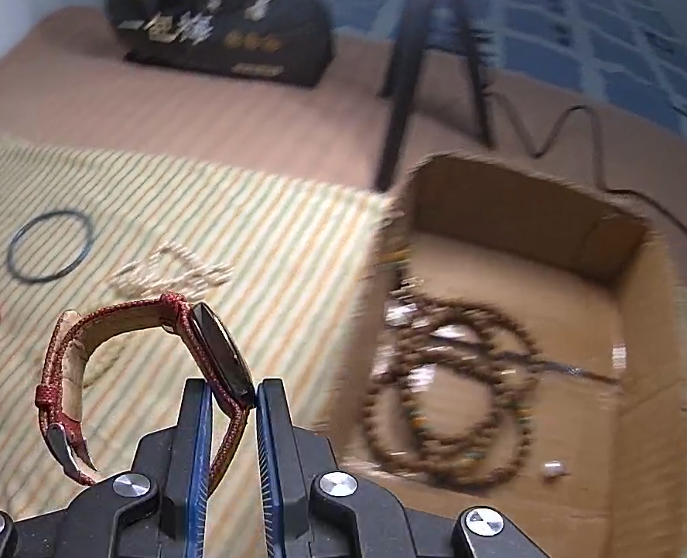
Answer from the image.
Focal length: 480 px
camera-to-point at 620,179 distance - 37.8 cm
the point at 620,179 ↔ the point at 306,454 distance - 40.9 cm
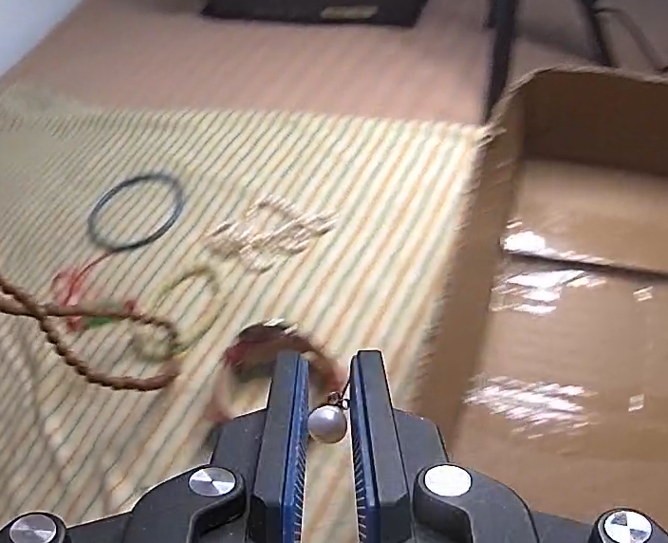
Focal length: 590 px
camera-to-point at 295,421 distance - 9.7 cm
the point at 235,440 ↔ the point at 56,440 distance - 23.5 cm
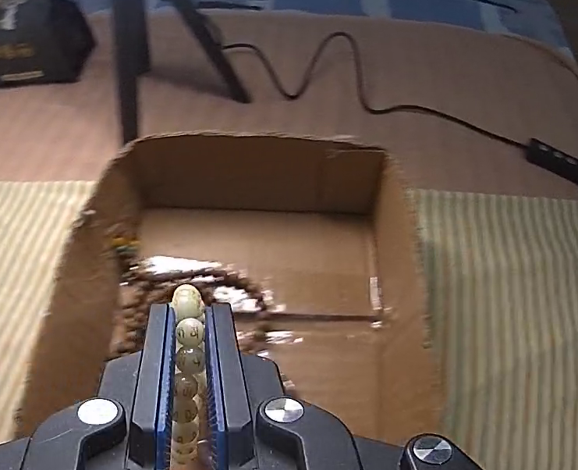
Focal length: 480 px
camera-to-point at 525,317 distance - 27.5 cm
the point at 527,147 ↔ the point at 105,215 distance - 32.8 cm
